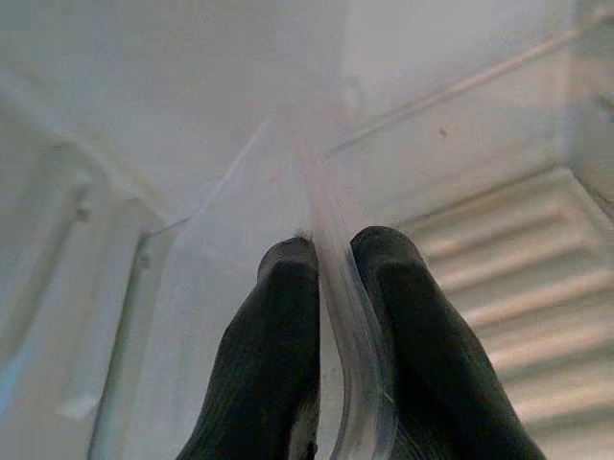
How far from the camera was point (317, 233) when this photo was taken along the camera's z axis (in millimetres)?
96

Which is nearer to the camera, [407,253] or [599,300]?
[407,253]

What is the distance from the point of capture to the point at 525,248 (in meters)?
0.325

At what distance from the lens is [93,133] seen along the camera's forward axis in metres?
0.265

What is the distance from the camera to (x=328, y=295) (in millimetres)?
80

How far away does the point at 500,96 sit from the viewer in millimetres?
270

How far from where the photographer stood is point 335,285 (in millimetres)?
80

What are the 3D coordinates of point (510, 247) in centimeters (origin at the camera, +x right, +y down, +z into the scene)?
(17.2, 1.8, 33.0)

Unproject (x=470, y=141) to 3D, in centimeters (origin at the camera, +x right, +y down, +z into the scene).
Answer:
(12.3, -6.4, 29.4)

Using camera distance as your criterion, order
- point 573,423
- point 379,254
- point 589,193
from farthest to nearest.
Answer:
1. point 589,193
2. point 573,423
3. point 379,254

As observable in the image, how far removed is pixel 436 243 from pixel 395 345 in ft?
1.028

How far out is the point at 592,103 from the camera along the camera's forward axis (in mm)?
271

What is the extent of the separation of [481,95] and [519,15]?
0.052m

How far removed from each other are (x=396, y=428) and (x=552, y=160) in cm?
32.2

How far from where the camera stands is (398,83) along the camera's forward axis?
259mm

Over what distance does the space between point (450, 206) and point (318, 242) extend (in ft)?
0.898

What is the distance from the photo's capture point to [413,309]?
6.3 centimetres

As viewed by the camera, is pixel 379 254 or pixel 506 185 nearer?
pixel 379 254

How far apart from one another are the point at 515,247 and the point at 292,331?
321 mm

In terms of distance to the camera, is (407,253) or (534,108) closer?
(407,253)

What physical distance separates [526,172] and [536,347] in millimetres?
137

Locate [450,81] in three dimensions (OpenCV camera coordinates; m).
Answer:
(0.096, -0.096, 0.260)

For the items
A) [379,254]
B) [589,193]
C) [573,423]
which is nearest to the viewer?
[379,254]
